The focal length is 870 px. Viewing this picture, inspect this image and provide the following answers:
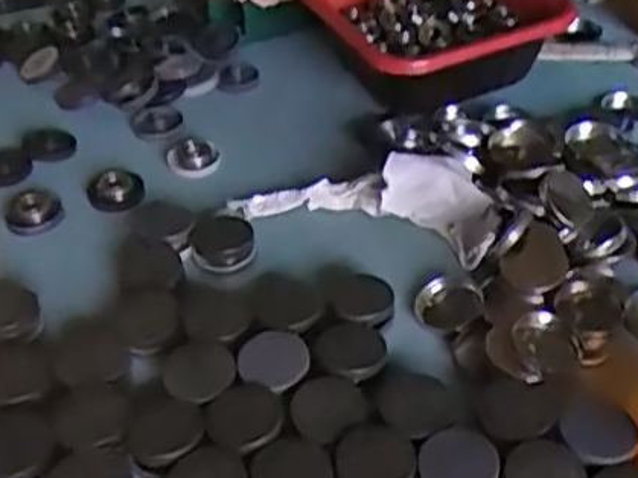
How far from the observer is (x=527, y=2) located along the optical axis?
57.0cm

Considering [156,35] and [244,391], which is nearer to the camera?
[244,391]

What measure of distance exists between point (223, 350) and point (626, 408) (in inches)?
7.23

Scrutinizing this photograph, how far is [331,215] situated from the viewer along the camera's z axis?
1.627 ft

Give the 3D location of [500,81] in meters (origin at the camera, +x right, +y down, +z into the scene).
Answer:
(0.120, -0.104, 0.565)

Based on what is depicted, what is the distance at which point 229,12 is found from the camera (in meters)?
0.615

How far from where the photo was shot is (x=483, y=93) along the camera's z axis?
564 millimetres

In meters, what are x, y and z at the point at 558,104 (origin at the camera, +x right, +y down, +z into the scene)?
(0.154, -0.087, 0.552)

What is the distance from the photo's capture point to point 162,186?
21.00 inches

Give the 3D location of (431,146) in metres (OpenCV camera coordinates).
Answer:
(0.067, -0.055, 0.514)

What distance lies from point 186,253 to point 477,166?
0.174 metres

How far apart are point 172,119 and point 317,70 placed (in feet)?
0.435

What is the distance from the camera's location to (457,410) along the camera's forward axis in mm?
375

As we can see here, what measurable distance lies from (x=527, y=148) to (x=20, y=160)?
315mm

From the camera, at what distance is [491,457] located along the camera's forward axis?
356mm

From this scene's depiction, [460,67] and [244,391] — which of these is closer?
[244,391]

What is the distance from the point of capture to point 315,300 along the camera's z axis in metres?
0.437

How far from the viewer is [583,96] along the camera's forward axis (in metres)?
0.561

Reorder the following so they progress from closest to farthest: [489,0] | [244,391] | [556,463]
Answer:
[556,463] < [244,391] < [489,0]

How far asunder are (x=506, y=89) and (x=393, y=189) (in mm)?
151

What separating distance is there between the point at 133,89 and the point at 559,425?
351 millimetres

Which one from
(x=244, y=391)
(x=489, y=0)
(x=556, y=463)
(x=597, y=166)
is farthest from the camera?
(x=489, y=0)

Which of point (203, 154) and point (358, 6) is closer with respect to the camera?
point (203, 154)
